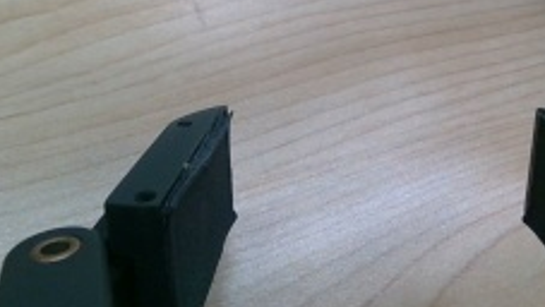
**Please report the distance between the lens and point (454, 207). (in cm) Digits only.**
13.0

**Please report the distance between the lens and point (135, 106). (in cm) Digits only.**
13.3

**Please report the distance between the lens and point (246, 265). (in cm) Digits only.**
11.7

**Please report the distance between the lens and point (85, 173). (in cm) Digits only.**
12.4

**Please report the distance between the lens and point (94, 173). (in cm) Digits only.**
12.4

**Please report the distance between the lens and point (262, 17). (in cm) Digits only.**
15.4

